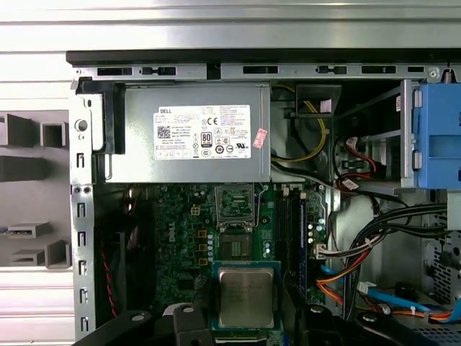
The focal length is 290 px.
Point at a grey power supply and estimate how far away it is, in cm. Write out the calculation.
Position in the image: (191, 133)
Edge pixels: (124, 132), (268, 132)
Apparent size = 268 - 124 = 144 px
True size ~ 11.5 cm
Distance = focal length * true size / apparent size = 290 * 11.5 / 144 = 23.2 cm
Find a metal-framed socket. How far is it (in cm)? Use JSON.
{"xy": [235, 242], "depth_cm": 37.3}
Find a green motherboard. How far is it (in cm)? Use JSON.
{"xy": [184, 238], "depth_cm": 37.3}
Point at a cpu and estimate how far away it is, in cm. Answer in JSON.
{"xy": [245, 294], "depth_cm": 15.2}
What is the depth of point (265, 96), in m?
0.228
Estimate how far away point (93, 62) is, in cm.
21.5
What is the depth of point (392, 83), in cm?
23.5
